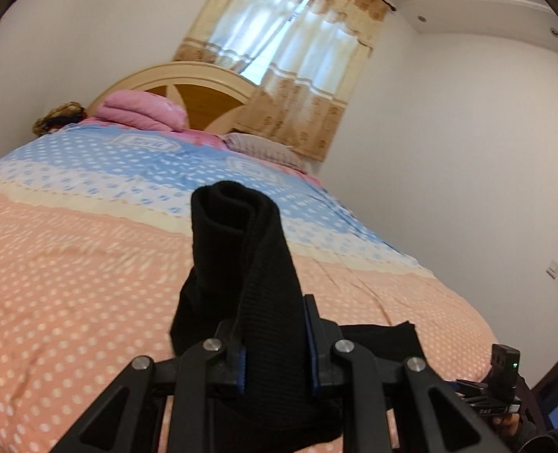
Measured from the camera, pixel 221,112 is 1.72 m away.
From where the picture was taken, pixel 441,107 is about 1.48 m away.
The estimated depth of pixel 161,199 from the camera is 0.52 m.
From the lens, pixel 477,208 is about 1.18 m away.
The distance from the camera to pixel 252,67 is 1.66 m.
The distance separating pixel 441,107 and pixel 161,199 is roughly 2.14 m.
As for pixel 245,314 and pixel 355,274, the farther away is pixel 355,274.
